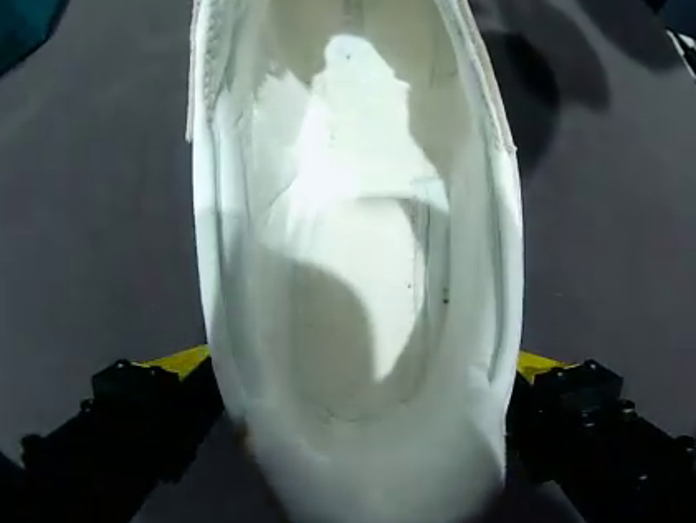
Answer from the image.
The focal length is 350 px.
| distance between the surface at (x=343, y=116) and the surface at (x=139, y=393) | 140 mm |
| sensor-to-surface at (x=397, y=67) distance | 152 mm |
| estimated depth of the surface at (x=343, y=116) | 155 mm |
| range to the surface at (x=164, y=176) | 166 mm |
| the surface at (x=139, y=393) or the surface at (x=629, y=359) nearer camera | The surface at (x=139, y=393) |
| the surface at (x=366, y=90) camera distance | 154 mm |
